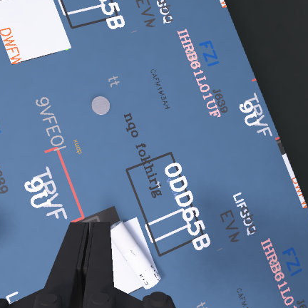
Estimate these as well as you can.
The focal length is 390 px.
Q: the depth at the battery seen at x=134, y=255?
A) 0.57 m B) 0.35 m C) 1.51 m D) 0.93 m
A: B
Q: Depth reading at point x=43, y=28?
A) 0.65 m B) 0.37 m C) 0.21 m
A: B
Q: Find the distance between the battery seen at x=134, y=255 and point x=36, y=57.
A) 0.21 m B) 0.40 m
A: A
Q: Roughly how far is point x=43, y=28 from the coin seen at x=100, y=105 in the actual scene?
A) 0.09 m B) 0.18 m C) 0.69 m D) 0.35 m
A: A
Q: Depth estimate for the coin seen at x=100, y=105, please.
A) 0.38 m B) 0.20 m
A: A
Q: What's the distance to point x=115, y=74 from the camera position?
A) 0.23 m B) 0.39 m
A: B
